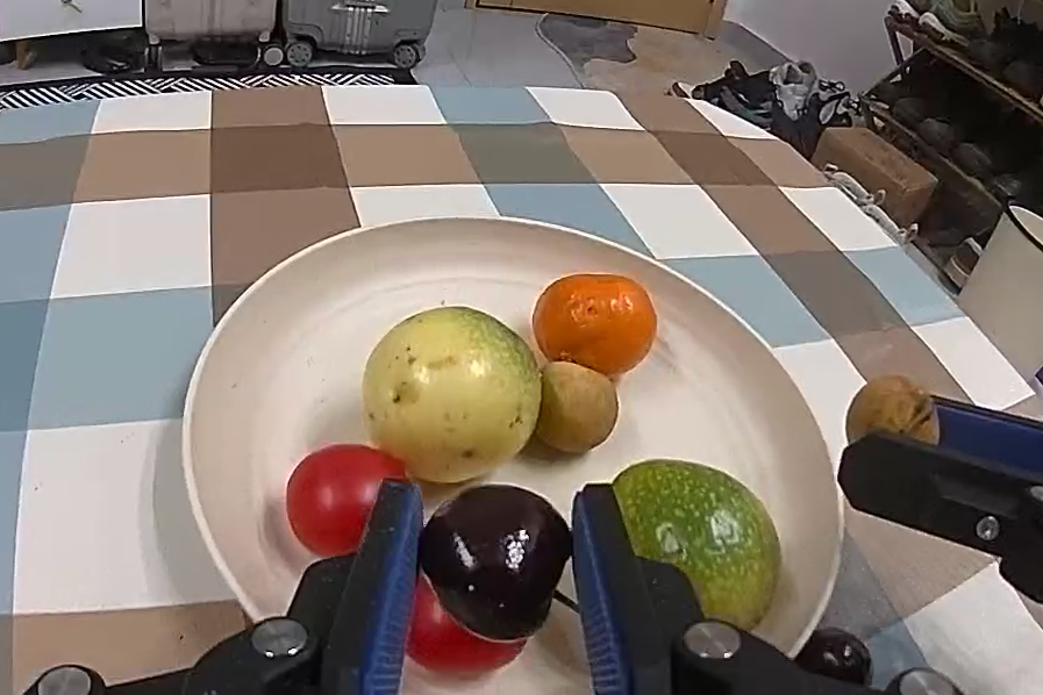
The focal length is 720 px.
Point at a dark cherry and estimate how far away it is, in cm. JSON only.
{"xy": [492, 551], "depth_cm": 11.5}
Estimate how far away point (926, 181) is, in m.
1.284
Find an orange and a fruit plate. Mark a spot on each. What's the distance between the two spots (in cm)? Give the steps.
Orange: at (588, 320), depth ≈ 23.0 cm
Fruit plate: at (272, 393), depth ≈ 21.5 cm
Difference in the image plane ≈ 10.2 cm
Depth difference = 23.0 - 21.5 = 1.5 cm
Distance = √(difference in the image plane² + depth difference²) = √(10.2² + 1.5²) = 10.3 cm
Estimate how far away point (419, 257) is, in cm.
26.6
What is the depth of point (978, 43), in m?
1.185
